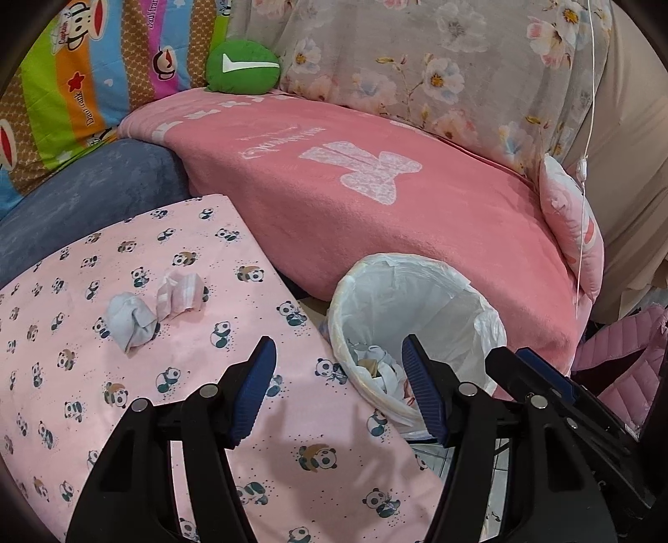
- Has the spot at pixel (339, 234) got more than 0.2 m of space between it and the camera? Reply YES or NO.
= YES
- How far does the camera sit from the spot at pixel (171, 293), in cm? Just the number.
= 22.1
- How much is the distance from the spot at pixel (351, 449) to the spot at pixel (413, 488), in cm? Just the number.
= 7.7
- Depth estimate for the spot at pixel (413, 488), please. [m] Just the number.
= 0.174
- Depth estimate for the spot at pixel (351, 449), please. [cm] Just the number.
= 19.7
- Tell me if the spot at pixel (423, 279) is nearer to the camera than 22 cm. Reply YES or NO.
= NO
